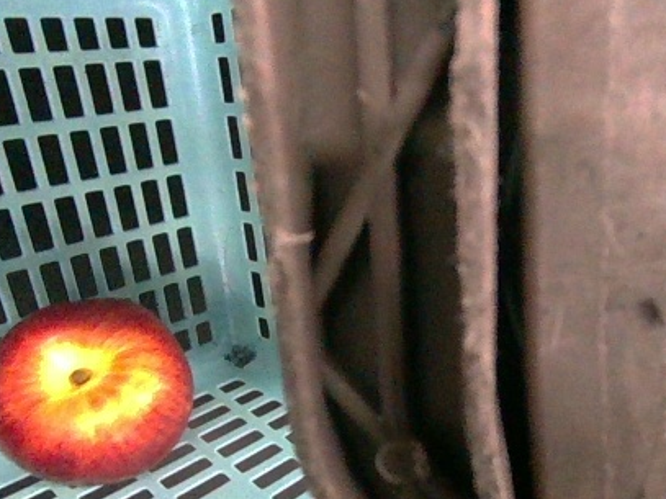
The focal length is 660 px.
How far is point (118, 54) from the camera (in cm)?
28.1
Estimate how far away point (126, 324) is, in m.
0.24
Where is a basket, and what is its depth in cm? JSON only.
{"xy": [76, 151], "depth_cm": 27.8}
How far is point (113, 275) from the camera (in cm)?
30.4
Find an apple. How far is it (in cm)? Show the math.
Pixel: (87, 385)
Edges: (85, 301), (85, 483)
Span in pixels = 483 - 301 = 182 px
Physical span ≈ 6.7 cm
Depth = focal length * physical span / span in pixels = 660 * 6.7 / 182 = 24.3 cm
